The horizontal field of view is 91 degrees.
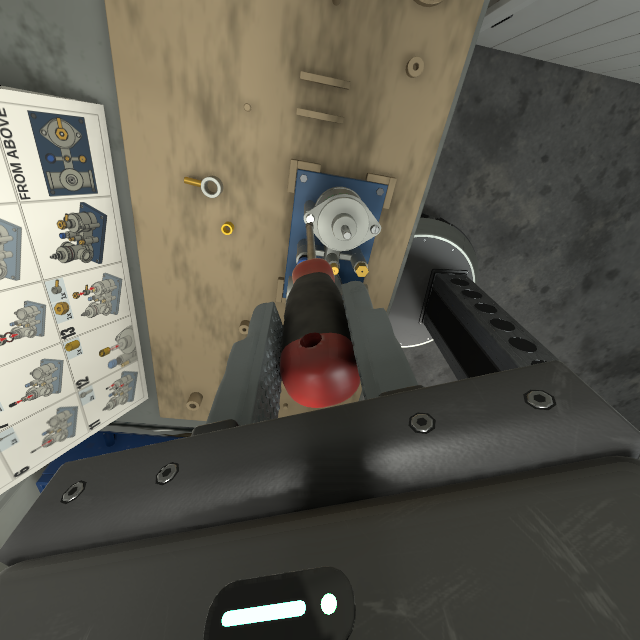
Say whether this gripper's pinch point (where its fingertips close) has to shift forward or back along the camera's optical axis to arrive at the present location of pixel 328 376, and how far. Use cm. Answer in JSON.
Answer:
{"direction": "back", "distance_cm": 3.6}

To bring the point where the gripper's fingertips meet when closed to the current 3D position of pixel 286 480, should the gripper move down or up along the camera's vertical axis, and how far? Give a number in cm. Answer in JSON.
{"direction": "down", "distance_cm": 3.3}

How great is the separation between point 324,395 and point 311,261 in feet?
0.316

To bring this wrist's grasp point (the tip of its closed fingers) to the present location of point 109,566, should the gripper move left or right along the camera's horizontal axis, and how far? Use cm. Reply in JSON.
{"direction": "left", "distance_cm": 2.9}

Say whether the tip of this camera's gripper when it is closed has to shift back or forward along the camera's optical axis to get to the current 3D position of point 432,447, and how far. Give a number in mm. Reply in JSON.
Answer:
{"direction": "back", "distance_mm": 100}

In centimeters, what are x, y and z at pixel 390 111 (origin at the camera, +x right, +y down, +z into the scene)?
(7.4, -22.0, 33.1)

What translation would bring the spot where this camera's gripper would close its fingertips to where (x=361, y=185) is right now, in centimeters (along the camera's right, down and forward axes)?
(5.1, -14.8, 20.4)

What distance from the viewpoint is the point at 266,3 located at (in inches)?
11.24

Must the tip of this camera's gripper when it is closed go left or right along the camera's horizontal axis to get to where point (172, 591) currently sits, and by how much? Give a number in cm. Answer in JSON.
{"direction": "left", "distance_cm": 1.7}

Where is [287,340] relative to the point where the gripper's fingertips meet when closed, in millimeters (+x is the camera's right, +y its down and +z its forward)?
(-10, 13, -22)

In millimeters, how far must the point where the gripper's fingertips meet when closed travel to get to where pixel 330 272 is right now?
46

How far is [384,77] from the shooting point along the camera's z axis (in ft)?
1.038

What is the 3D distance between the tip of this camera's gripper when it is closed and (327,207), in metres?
0.185

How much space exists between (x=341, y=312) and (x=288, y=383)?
0.041 m

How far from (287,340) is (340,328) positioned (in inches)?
0.88

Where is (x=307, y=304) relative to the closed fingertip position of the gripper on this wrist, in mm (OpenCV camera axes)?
(-2, -2, -6)

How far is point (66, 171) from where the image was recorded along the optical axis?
0.318 meters

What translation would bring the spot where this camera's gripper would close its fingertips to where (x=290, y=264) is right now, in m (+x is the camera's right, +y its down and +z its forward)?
(-0.034, -0.066, 0.250)

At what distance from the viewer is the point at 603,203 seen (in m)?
1.286

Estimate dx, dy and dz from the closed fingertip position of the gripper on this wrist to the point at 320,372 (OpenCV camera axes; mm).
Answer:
(4, 24, -37)
